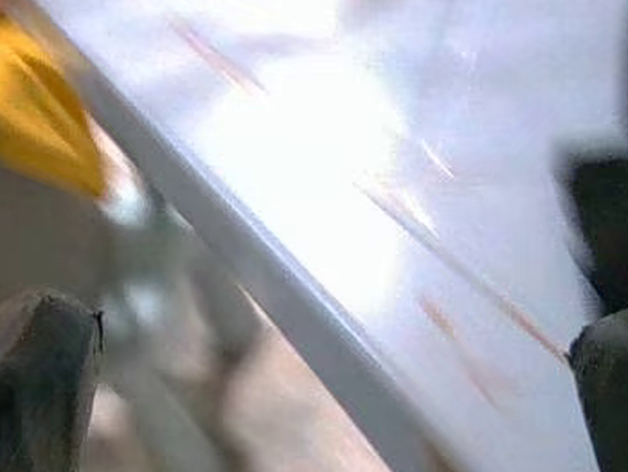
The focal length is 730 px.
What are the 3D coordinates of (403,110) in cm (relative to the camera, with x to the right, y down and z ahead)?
(2.8, -3.9, 23.9)

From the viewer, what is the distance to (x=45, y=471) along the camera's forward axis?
0.08 metres

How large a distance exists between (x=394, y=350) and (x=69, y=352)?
0.10 metres

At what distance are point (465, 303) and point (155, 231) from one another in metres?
0.76

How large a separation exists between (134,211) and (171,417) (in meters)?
0.26

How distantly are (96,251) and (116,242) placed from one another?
3.4cm

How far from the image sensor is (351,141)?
239 mm

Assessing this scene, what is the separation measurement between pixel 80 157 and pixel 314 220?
1.742 feet

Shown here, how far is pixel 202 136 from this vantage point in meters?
0.27

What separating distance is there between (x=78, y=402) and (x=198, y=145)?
18.8cm

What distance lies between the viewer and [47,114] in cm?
66.4

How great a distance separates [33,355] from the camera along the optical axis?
0.254ft

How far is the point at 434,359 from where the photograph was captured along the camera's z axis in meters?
0.17

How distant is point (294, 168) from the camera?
241 mm

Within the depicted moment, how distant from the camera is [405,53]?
10.31 inches

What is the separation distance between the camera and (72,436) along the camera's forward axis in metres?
0.09

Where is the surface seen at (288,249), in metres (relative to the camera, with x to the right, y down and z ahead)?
(-0.007, 0.004, 0.213)

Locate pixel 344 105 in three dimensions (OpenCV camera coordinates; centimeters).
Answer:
(1.0, -4.4, 25.5)
